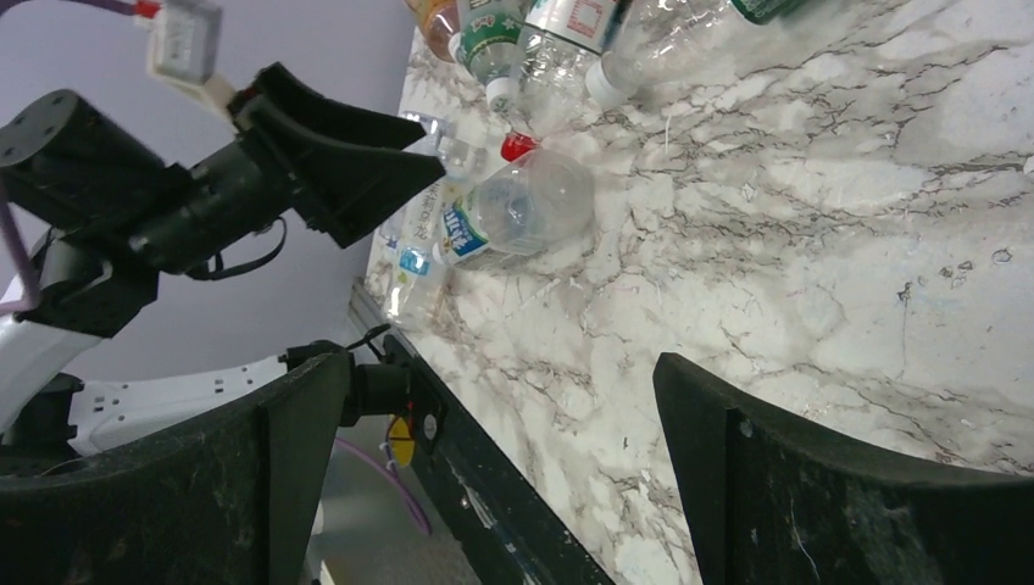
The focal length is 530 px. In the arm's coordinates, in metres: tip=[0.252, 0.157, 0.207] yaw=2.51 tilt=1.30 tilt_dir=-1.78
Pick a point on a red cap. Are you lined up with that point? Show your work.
Red cap: at (518, 145)
Spot straight below the gripper: (833, 375)
Offset right in the picture: about -0.204 m
Offset up in the picture: about 0.195 m
Picture right, in the arm's axes = (cos(yaw), sin(yaw)) = (cos(2.51), sin(2.51)) = (-0.807, 0.590)
Picture up, in the arm's axes = (-sin(yaw), cos(yaw)) = (-0.590, -0.807)
Move = offset right * picture right + offset up * picture up = -0.204 * (-0.807, 0.590) + 0.195 * (-0.590, -0.807) = (0.050, -0.278) m
Goal = tip + move = (0.252, 0.157) + (0.050, -0.278) = (0.302, -0.121) m
Length of the move = sqrt(0.050^2 + (-0.278)^2) = 0.282 m
Lined up (within 0.02 m)? 0.282 >= 0.02, so no
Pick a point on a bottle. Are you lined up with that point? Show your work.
Bottle: at (526, 210)
Spot straight below the gripper: (833, 375)
Offset right in the picture: about -0.178 m
Offset up in the picture: about 0.129 m
Picture right, in the arm's axes = (cos(yaw), sin(yaw)) = (cos(2.51), sin(2.51)) = (-0.807, 0.590)
Picture up, in the arm's axes = (-sin(yaw), cos(yaw)) = (-0.590, -0.807)
Move = offset right * picture right + offset up * picture up = -0.178 * (-0.807, 0.590) + 0.129 * (-0.590, -0.807) = (0.068, -0.209) m
Goal = tip + move = (0.252, 0.157) + (0.068, -0.209) = (0.320, -0.052) m
Length of the move = sqrt(0.068^2 + (-0.209)^2) = 0.220 m
Lined up (within 0.02 m)? 0.220 >= 0.02, so no
